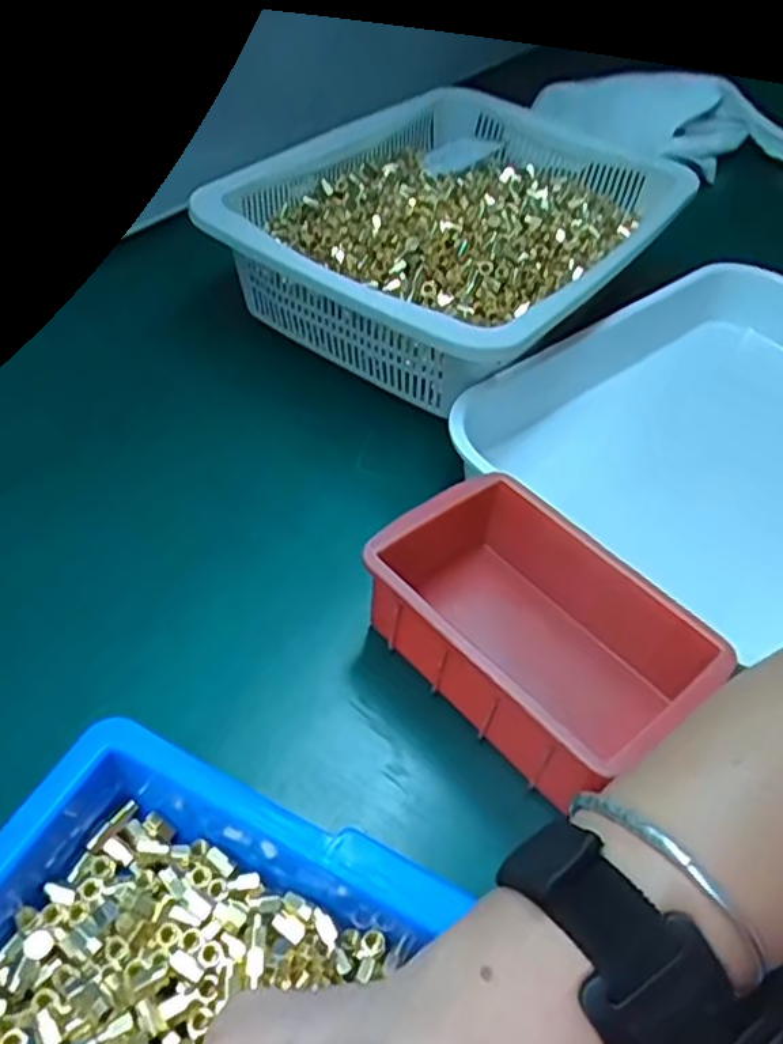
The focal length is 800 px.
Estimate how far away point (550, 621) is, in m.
0.34
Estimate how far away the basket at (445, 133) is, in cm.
57.1
